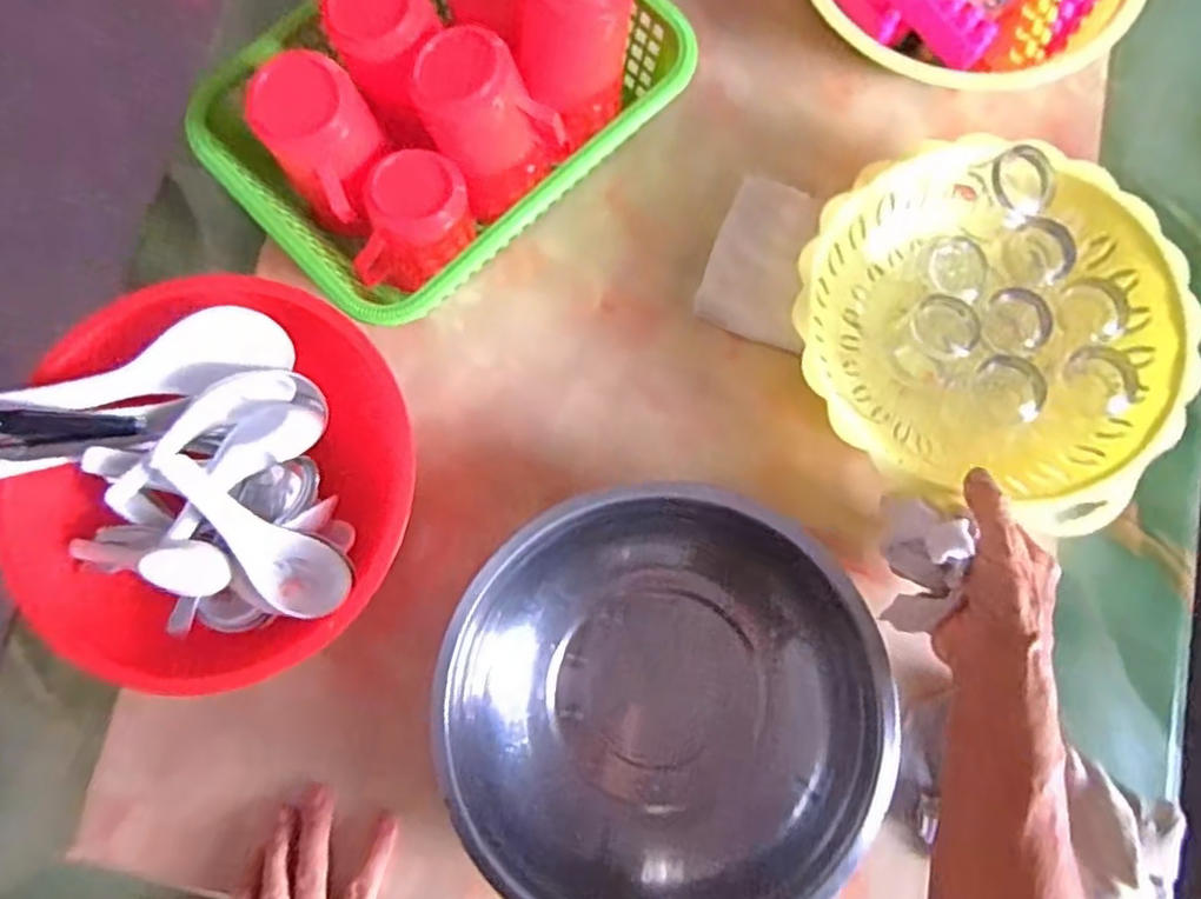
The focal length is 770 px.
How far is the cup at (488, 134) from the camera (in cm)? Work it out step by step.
Edges: (438, 32), (533, 188)
Physical size ≈ 11.8 cm
Apparent size = √((533 − 438)² + (188 − 32)²) = 183 px
Distance = focal length × physical size ÷ apparent size = 770 × 11.8 ÷ 183 = 49.7 cm
